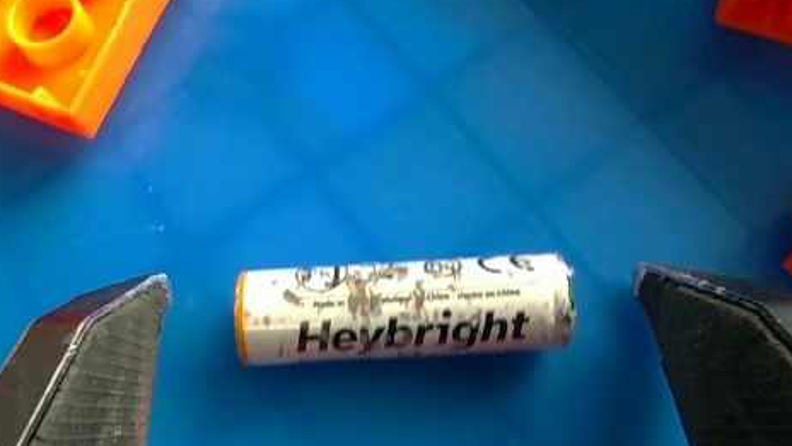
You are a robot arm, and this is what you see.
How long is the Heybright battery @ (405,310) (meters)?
0.046 m
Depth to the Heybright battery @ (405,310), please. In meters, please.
0.090 m
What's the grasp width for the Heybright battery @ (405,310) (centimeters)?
1.3 cm
